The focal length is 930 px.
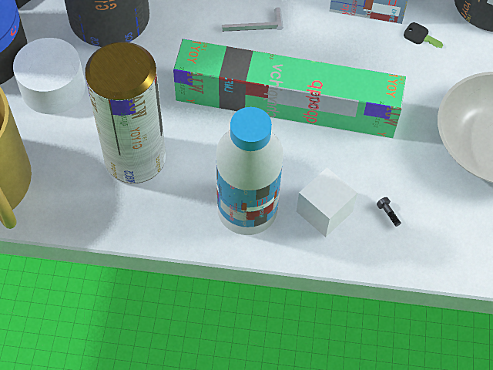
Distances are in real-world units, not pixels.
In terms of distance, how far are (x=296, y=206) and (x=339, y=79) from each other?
0.116m

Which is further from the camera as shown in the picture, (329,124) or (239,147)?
(329,124)

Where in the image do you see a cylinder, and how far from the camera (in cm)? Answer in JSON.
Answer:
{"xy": [49, 75], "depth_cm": 80.2}

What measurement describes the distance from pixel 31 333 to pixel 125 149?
2.931 ft

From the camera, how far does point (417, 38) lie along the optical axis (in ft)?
2.854

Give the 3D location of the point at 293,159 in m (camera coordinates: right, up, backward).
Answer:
(0.041, 0.022, -0.807)

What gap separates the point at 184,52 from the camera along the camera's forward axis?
2.630 ft

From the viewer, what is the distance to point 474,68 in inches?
33.80

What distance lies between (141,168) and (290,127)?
143mm

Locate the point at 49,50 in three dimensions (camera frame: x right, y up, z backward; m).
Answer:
(-0.173, 0.118, -0.815)

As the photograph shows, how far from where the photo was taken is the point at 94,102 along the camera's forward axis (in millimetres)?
698

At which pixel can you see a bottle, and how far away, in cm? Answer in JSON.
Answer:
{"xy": [249, 173], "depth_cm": 68.7}

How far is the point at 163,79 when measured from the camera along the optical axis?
84.6 cm

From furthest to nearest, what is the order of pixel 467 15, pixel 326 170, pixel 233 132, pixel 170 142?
pixel 467 15
pixel 170 142
pixel 326 170
pixel 233 132

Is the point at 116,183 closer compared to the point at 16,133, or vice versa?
the point at 16,133

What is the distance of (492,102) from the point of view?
830mm

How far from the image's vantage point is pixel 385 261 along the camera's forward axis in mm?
762

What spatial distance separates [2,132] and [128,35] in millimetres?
192

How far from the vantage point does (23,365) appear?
152.0 cm
